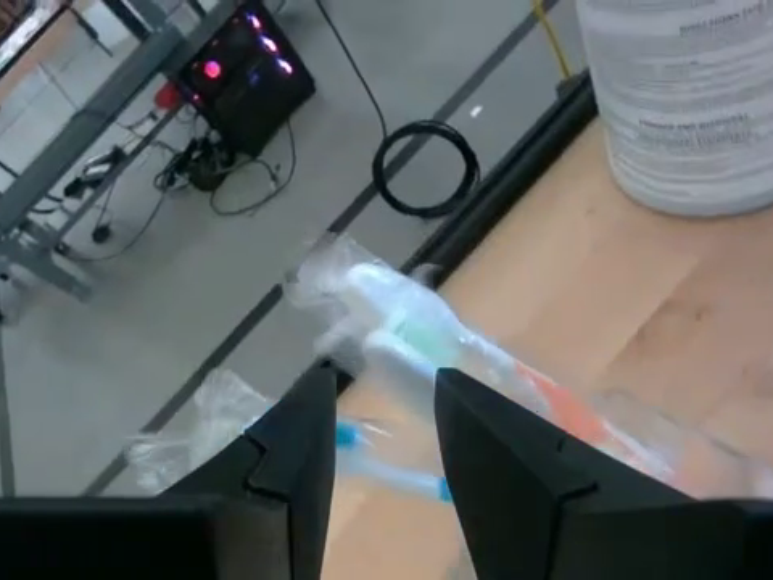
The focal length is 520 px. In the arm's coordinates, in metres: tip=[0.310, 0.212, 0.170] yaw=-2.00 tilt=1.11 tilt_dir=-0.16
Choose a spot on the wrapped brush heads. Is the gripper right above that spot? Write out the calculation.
Wrapped brush heads: at (377, 314)
Spot straight below the gripper: (552, 561)
Gap right in the image: about -0.001 m
Gap up in the image: about 0.022 m
Image right, in the arm's axes = (cos(yaw), sin(yaw)) = (cos(-2.00), sin(-2.00)) = (-0.416, -0.909)
Image up, in the arm's axes = (-sin(yaw), cos(yaw)) = (0.909, -0.416)
Move = gap right * image right + gap up * image up = -0.001 * (-0.416, -0.909) + 0.022 * (0.909, -0.416) = (0.020, -0.008) m
Goal = tip + move = (0.310, 0.212) + (0.020, -0.008) = (0.330, 0.204) m
Distance to move = sqrt(0.020^2 + (-0.008)^2) = 0.022 m
Lined up (within 0.02 m)? 0.022 >= 0.02, so no
